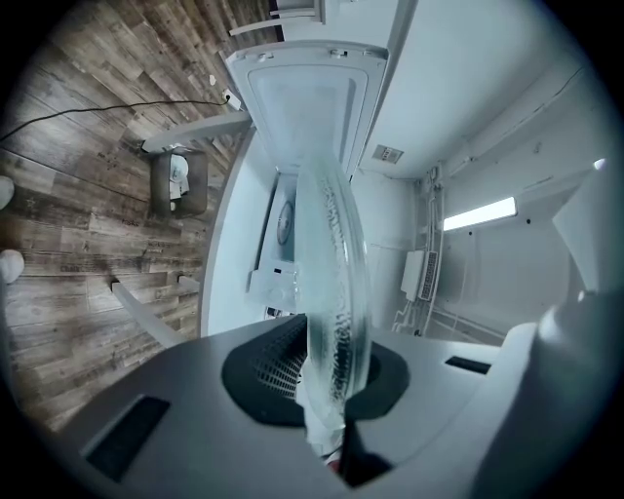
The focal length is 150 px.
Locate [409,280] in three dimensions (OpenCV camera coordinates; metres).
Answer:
(2.108, 0.711, 2.837)

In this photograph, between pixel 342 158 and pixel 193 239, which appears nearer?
pixel 342 158

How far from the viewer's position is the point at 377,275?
3.214 m

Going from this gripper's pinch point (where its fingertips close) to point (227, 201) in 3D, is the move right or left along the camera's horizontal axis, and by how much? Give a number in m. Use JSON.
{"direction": "left", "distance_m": 0.188}

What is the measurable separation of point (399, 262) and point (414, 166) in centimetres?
226.3

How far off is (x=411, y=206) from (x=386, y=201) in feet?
2.367

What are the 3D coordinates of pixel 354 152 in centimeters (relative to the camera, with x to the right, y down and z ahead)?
(9.5, -21.4, 29.0)

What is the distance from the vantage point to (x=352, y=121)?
21.2 centimetres

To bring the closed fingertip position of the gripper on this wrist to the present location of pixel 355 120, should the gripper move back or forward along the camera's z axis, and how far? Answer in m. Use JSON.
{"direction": "forward", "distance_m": 0.098}

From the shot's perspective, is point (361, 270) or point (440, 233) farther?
point (440, 233)

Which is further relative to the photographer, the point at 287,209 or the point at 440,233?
the point at 440,233

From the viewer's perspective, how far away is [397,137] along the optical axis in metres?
2.085

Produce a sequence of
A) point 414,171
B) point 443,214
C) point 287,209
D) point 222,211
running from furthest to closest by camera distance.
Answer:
point 414,171 → point 443,214 → point 287,209 → point 222,211

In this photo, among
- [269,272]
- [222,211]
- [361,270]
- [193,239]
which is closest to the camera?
[361,270]

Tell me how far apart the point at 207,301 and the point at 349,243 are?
1.102 ft

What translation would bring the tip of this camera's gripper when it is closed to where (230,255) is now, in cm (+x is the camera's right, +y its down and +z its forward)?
(-20.3, -3.4, 21.6)

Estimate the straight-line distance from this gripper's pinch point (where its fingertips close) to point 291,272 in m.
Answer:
0.337

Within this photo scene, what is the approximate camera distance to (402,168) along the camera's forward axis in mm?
2858

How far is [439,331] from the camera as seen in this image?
7.460 ft

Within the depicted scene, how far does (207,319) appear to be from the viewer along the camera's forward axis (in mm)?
265

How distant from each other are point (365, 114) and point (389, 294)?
3697 mm

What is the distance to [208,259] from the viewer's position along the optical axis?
0.275 m

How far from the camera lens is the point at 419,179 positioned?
10.023 ft

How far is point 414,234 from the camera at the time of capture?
3213mm

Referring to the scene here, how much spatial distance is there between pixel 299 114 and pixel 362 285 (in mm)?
322

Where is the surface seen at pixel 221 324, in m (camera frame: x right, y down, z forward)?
(-0.228, 0.194, 0.314)

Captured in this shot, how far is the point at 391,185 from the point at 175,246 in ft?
13.565
